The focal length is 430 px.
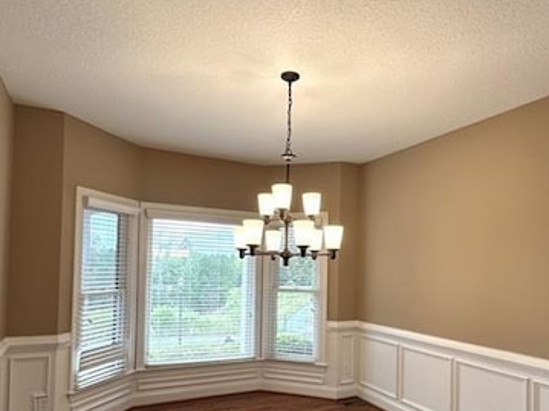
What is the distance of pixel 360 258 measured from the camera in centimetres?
484

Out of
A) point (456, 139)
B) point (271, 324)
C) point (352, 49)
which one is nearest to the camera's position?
point (352, 49)

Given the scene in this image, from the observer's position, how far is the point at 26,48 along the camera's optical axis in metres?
2.70

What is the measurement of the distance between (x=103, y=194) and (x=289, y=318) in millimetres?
2407

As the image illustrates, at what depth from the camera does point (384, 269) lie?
4.46 m

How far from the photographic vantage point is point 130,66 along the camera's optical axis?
9.45ft

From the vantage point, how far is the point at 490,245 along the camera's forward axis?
3.31 meters

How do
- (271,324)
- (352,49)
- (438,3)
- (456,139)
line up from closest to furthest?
1. (438,3)
2. (352,49)
3. (456,139)
4. (271,324)

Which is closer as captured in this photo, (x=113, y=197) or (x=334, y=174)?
(x=113, y=197)

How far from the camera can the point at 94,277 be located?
12.9 feet

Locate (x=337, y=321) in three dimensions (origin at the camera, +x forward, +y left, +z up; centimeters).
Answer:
(466, -72, -133)

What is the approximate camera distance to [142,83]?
312 centimetres

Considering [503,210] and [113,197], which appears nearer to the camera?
[503,210]

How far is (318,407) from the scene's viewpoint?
13.9ft

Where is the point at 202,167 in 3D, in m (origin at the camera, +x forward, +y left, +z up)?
(4.89, 0.79, 0.39)

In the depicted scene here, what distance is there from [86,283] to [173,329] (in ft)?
3.58

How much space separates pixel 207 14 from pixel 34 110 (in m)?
2.02

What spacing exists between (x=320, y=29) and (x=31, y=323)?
301 centimetres

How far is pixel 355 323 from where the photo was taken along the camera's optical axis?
4.72 metres

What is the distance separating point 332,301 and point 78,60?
331 cm

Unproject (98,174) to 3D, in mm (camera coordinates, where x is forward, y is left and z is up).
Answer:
(4004, 1582, 245)

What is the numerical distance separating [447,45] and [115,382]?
396cm

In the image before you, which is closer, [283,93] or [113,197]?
[283,93]
